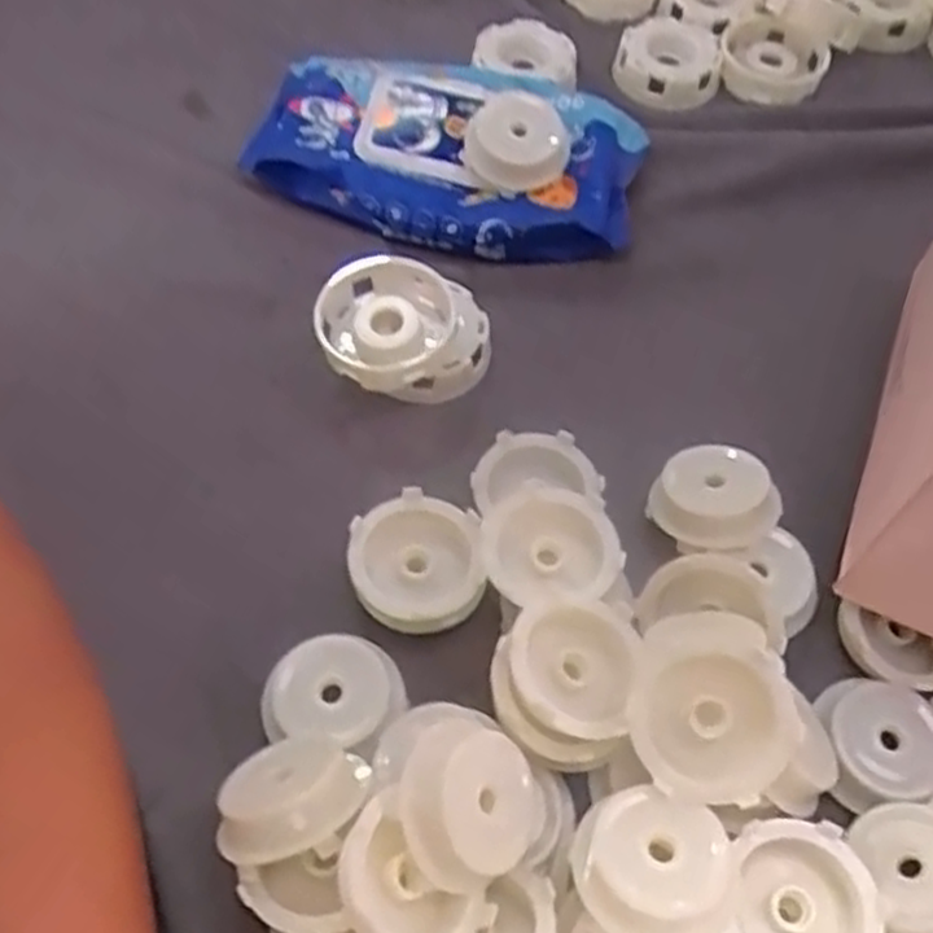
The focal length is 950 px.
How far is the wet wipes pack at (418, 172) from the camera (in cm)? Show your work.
Edge pixels: (244, 146), (628, 224)
Actual size ≈ 21.1 cm
Size in the image = √((628 - 244)² + (224 - 146)²) = 392 px
Distance from the camera = focal length × actual size / size in the image = 950 × 21.1 / 392 = 51.1 cm
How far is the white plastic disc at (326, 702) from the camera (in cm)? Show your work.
Edge pixels: (260, 701), (408, 701)
Actual size ≈ 5.6 cm
Size in the image = 408 - 260 = 148 px
Distance from the camera = focal length × actual size / size in the image = 950 × 5.6 / 148 = 35.9 cm
